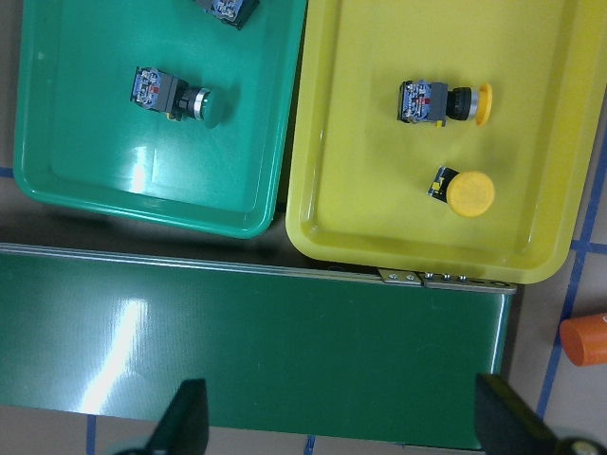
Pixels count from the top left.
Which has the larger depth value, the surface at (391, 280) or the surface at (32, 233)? the surface at (32, 233)
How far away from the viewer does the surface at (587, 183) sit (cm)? approx. 42.1 cm
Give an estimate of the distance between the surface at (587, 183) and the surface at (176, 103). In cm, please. approx. 39.5 cm
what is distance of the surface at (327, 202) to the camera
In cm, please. approx. 43.4 cm
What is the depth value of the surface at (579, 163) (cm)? approx. 39.0 cm
